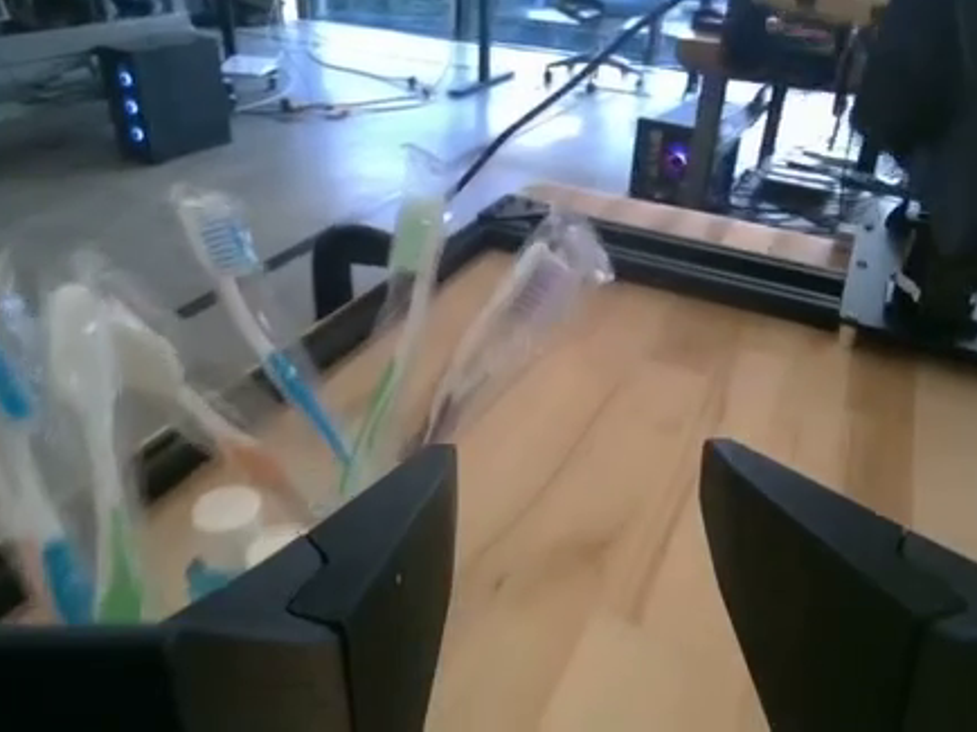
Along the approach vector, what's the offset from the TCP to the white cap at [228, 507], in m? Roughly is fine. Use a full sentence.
The forward offset of the white cap at [228, 507] from the gripper's fingertips along the gripper's pointing direction is 0.11 m.

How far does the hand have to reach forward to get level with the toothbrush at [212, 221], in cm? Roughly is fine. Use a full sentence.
Only counting the approach direction, the toothbrush at [212, 221] is forward of the fingertip plane by 16 cm.

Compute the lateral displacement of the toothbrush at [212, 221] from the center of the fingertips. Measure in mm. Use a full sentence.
I need to move sideways to line up with the toothbrush at [212, 221], and the move is 119 mm left.

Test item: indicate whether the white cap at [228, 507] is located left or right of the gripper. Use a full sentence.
For alignment with the white cap at [228, 507], the direction of travel is left.

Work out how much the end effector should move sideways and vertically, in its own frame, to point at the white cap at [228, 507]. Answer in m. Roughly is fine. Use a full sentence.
It's 0.11 m left and 0.08 m down in the gripper's frame.

